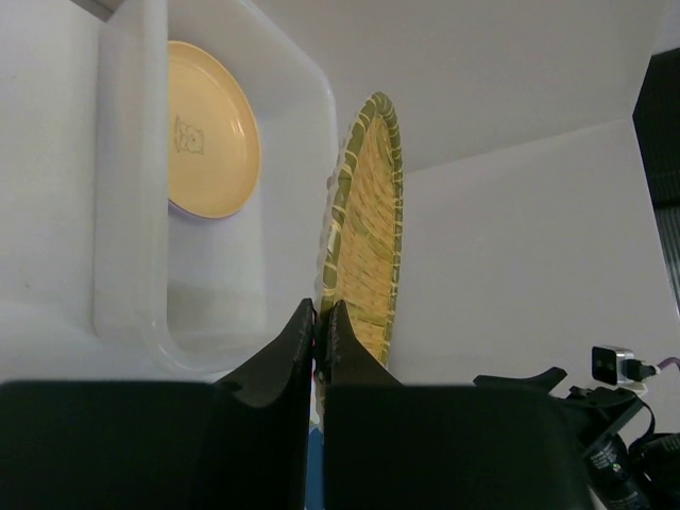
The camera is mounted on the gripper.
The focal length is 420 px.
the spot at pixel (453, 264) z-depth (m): 0.925
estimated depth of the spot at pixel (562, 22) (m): 0.531
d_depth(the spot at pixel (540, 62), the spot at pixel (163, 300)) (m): 0.313
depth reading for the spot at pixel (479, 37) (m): 0.548
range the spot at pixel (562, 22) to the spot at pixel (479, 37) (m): 0.103
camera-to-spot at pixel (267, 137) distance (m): 0.626
